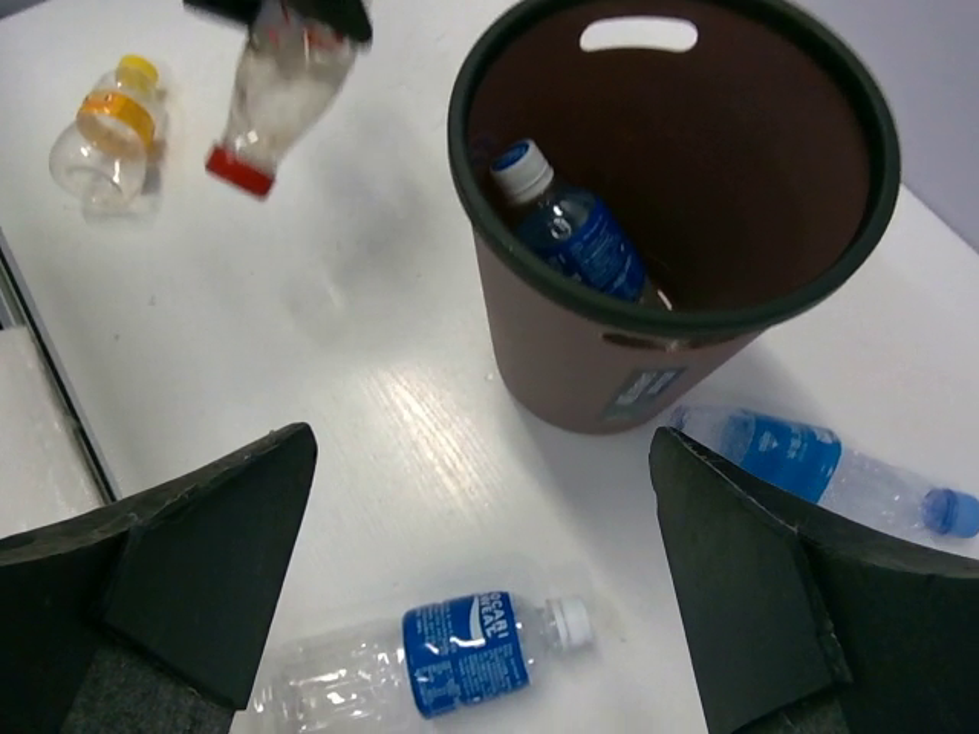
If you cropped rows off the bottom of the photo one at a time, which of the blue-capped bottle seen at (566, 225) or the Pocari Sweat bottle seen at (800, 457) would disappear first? The Pocari Sweat bottle.
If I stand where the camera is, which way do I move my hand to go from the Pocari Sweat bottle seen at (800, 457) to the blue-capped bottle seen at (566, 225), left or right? Left.
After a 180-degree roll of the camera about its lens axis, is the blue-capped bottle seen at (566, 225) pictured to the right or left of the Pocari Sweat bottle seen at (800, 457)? Right.
